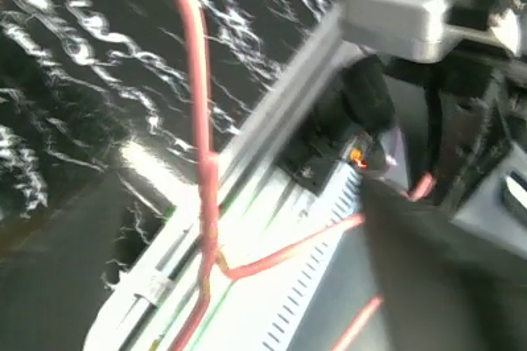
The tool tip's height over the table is 357 millimeters.
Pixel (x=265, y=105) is 0 millimeters above the table.
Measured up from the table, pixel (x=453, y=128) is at 332 millimeters.
